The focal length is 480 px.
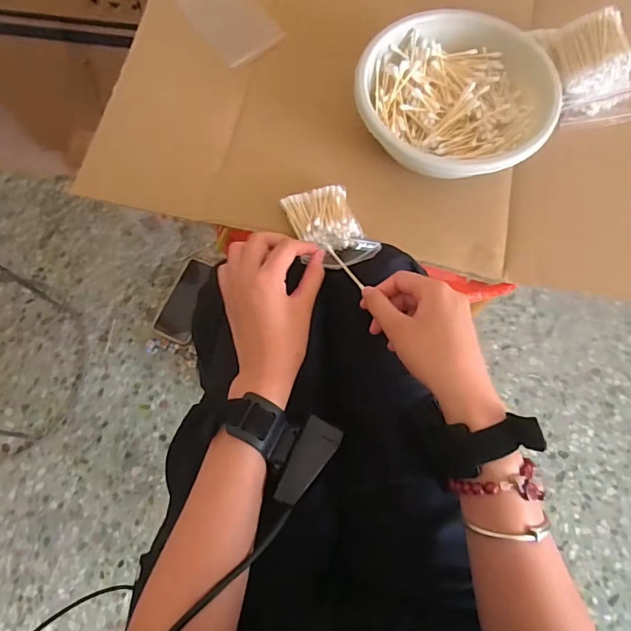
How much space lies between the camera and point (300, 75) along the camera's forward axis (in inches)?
22.22

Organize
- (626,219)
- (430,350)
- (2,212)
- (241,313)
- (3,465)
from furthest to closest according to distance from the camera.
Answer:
(2,212) > (3,465) > (626,219) > (241,313) > (430,350)

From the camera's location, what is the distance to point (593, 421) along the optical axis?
2.895 ft

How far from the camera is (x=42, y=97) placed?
919 mm

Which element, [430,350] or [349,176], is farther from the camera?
[349,176]

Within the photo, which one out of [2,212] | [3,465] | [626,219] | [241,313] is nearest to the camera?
[241,313]

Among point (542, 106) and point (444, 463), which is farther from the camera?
point (542, 106)

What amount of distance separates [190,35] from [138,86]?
9.4 centimetres

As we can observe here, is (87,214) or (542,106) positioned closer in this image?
(542,106)

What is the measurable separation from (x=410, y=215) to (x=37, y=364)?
757mm

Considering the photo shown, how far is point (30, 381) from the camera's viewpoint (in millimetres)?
880

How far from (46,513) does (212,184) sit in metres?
0.666

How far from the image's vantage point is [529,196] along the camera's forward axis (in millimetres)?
521

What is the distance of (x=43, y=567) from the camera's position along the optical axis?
0.776 m

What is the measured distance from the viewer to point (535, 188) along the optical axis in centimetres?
52.4

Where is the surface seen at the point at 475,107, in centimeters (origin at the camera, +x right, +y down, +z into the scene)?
(16.3, -21.2, 50.3)

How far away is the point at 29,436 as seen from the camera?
840mm

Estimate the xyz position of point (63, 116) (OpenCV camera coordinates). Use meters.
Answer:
(-0.499, -0.392, 0.937)

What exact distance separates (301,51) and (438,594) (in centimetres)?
57.4

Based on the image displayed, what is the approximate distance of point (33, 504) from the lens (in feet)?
2.632

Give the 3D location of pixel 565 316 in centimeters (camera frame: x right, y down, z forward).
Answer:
(48.5, 0.3, 95.2)

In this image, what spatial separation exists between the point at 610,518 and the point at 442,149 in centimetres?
71.6

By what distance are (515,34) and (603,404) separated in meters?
0.675
